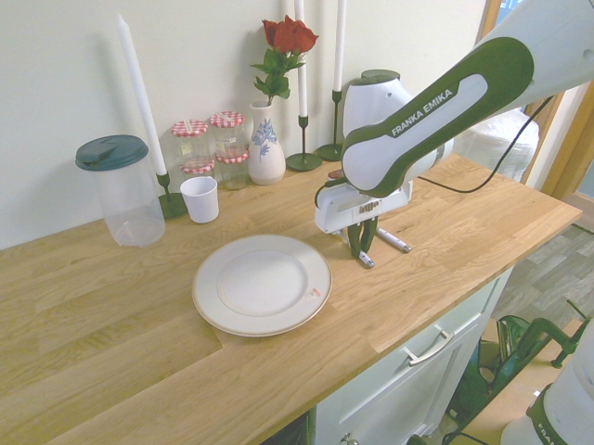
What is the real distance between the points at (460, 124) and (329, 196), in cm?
27.6
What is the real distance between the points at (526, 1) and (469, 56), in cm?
6.4
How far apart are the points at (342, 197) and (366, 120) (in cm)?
13.9
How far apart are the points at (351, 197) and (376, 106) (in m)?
0.164
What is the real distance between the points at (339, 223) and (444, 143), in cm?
28.1
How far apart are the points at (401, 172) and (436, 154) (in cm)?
9.0
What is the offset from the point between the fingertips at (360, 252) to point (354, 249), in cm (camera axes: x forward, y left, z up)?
-2.4, 1.7, 0.8
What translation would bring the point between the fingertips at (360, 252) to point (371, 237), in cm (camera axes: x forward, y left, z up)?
-2.6, -1.8, 3.2
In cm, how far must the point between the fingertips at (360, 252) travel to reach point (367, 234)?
4.7
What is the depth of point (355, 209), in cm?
65.4
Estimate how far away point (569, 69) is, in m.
0.325
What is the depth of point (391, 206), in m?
0.693
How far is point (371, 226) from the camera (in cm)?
70.8
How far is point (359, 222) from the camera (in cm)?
68.6
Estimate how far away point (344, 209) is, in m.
0.643
